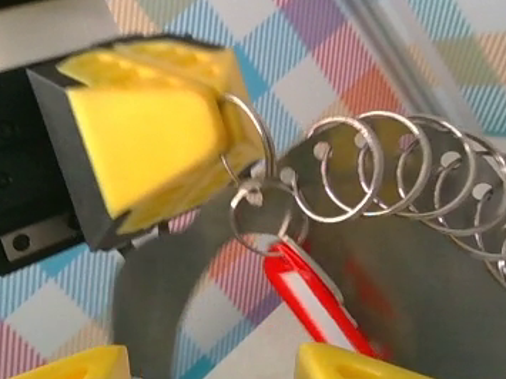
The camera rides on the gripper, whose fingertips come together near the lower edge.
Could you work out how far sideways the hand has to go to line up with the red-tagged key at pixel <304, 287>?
0.9 in right
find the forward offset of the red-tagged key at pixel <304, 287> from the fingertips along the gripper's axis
about 1.5 in
